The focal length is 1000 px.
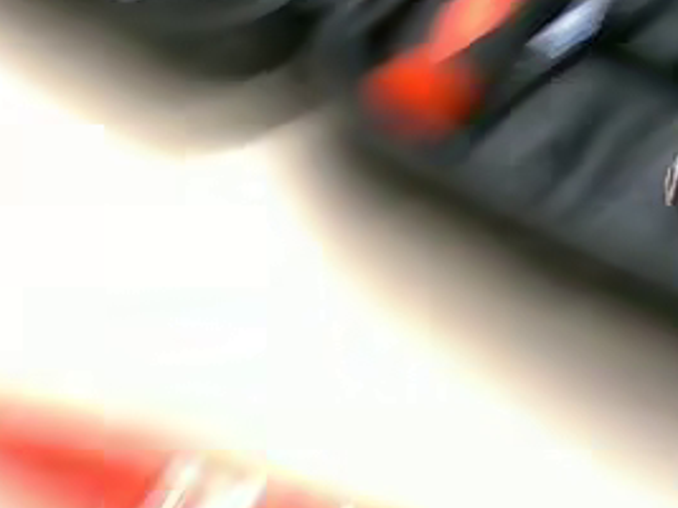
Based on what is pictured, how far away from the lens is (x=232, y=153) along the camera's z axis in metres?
0.263

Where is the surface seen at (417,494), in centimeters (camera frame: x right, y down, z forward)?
(1.6, 4.9, 20.6)

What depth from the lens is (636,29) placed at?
0.282 metres

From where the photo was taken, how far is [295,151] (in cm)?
26.7

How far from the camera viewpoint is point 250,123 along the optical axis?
0.271m

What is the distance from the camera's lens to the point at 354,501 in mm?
205

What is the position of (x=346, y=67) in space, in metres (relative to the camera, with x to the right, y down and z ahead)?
(0.002, -0.048, 0.256)

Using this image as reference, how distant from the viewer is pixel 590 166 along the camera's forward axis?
24.9 cm

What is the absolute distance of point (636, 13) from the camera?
28.6cm

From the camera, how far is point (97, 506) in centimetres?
20.2

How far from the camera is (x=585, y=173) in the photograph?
0.247 metres
